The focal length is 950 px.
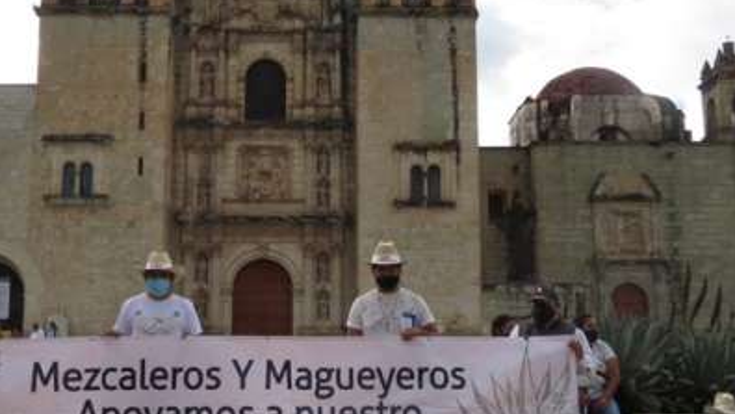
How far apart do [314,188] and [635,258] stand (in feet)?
32.3

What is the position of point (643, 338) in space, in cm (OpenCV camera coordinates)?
(243, 116, 851)

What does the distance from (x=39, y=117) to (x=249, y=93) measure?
5.92m

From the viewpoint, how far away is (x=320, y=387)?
578 centimetres

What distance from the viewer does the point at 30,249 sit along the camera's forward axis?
25.4m

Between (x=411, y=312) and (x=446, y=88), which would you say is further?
(x=446, y=88)

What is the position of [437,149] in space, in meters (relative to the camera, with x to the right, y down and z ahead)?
(1.88, -1.57, 25.91)

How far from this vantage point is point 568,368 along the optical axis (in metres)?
5.96

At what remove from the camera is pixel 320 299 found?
87.2ft

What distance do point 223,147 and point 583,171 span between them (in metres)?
10.9

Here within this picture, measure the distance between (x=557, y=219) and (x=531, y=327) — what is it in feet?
75.4

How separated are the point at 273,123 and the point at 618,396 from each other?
65.6ft

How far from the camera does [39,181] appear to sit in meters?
25.6

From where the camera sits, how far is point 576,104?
34.1 m

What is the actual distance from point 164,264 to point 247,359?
0.87 m

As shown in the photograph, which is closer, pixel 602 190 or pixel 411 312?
pixel 411 312

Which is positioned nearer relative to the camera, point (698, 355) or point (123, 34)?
point (698, 355)

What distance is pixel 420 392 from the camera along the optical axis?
5844 millimetres

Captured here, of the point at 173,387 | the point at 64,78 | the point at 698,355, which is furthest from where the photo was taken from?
the point at 64,78

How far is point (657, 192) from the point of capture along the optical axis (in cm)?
2904

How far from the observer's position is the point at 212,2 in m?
27.6

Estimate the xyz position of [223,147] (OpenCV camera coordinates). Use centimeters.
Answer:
(-410, -169, 2688)

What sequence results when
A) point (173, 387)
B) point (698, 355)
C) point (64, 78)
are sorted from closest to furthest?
point (173, 387), point (698, 355), point (64, 78)
